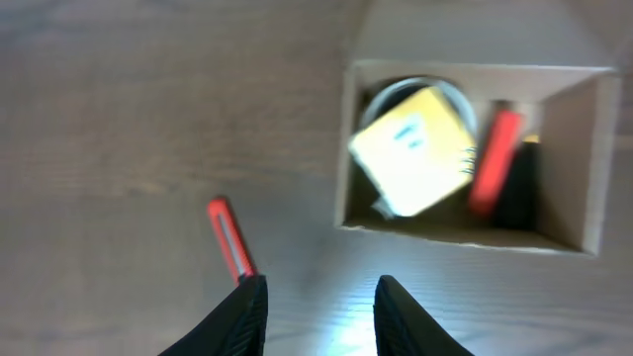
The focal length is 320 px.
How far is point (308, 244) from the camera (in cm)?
37.5
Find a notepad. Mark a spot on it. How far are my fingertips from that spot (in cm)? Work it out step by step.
Where the fingertips would meet: at (315, 292), depth ≈ 9.5 cm
Notepad: at (411, 151), depth ≈ 24.9 cm
Forward = object depth − fingertip depth = 24.9 − 9.5 = 15.4 cm
Right of the fingertips ≈ 7.3 cm
Down from the fingertips ≈ -5.4 cm
Distance = √(forward² + right² + down²) = √(15.4² + 7.3² + (-5.4)²) = 17.9 cm
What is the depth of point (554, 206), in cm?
27.9
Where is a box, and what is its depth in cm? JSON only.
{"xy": [530, 52], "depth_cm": 23.7}
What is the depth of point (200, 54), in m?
0.40
